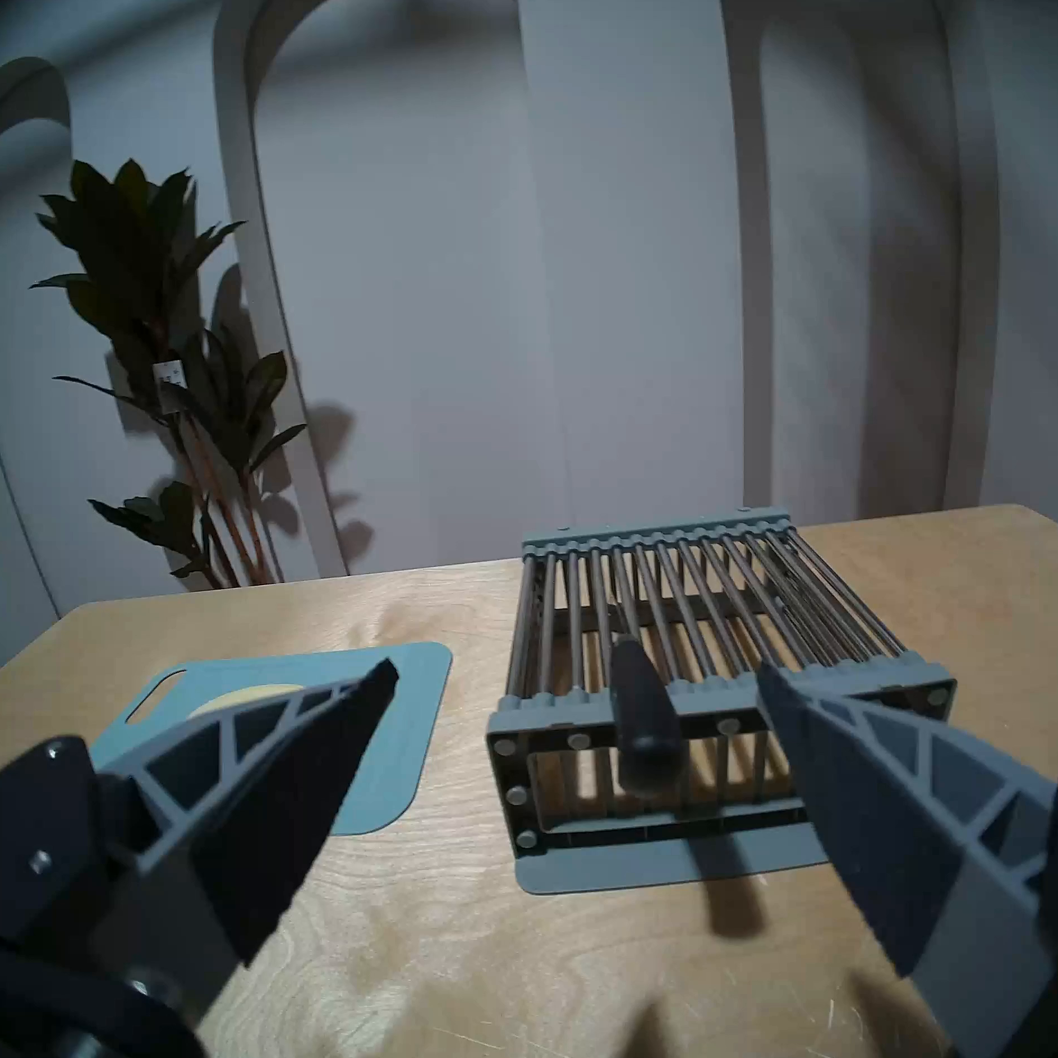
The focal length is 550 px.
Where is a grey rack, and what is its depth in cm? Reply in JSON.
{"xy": [753, 580], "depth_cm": 34.5}
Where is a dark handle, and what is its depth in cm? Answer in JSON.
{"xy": [648, 726], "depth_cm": 17.1}
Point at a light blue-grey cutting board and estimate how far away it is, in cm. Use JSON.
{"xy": [389, 773], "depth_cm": 33.3}
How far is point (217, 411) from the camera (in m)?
1.35
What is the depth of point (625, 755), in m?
0.17
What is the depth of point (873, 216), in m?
1.49
